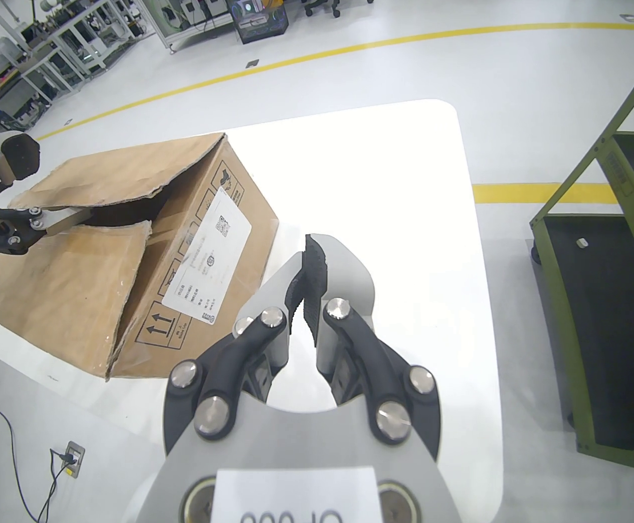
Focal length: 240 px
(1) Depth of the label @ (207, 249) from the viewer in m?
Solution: 0.234 meters
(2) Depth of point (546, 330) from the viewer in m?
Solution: 0.741 meters
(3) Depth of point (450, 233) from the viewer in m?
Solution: 0.305 meters
